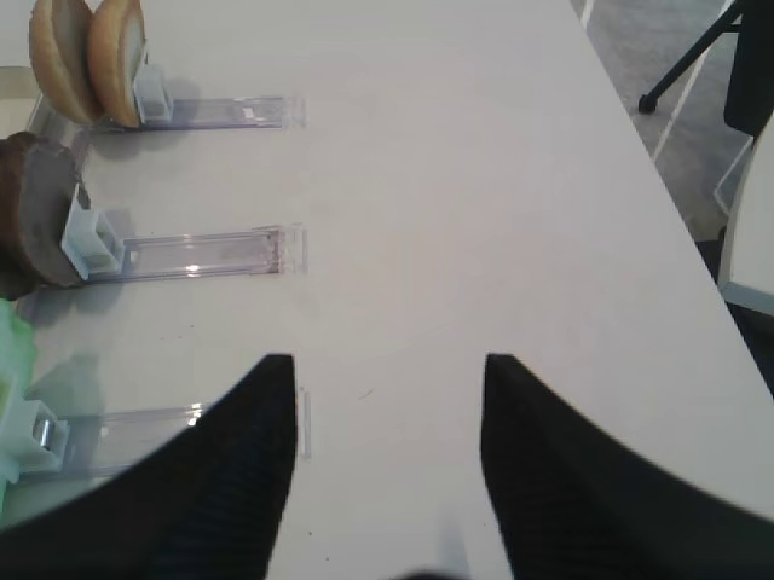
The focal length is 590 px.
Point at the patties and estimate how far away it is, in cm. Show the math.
Position in the image: (38, 224)
Endpoints: (41, 138), (41, 285)
Span in the image = 285 - 138 = 147 px
True span ≈ 7.2 cm
Distance from the camera = focal length · true span / span in the image = 590 · 7.2 / 147 = 28.9 cm
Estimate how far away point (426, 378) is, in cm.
31.4
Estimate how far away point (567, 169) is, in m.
0.426
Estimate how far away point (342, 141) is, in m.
0.429
